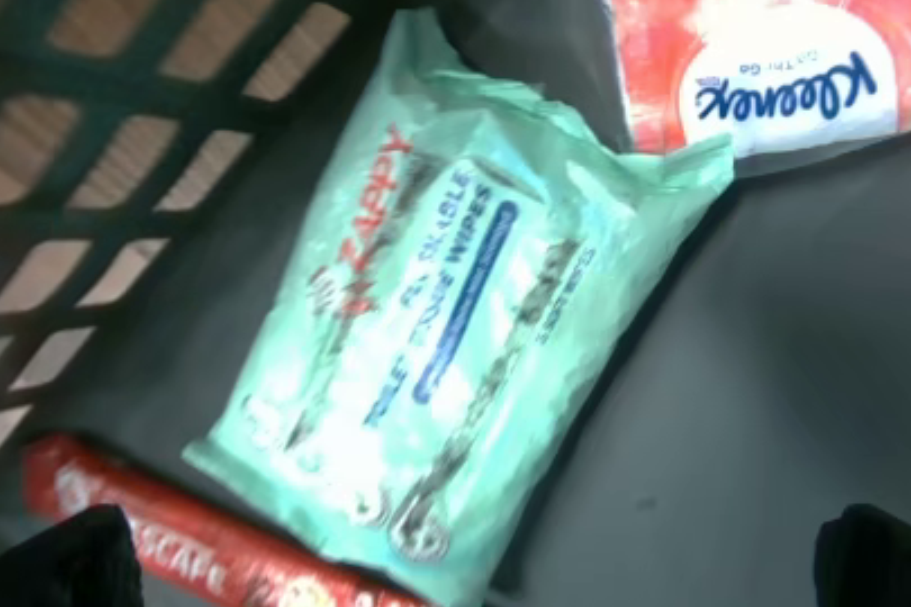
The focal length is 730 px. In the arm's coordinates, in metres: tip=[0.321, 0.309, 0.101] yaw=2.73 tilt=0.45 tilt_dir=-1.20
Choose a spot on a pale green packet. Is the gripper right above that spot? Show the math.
Pale green packet: at (493, 234)
Going straight down, the gripper lands at: (576, 409)
Offset right in the picture ≈ -0.017 m
Offset up in the picture ≈ 0.036 m
Picture right, in the arm's axes = (cos(yaw), sin(yaw)) = (cos(2.73), sin(2.73)) = (-0.916, 0.400)
Picture up, in the arm's axes = (-sin(yaw), cos(yaw)) = (-0.400, -0.916)
Move = offset right × picture right + offset up × picture up = -0.017 × (-0.916, 0.400) + 0.036 × (-0.400, -0.916) = (0.001, -0.040) m
Target = tip + move = (0.321, 0.309) + (0.001, -0.040) = (0.322, 0.269) m
Length of the move = √(0.001² + (-0.040)²) = 0.040 m
Lined up (within 0.02 m)? 0.040 ≥ 0.02, so no
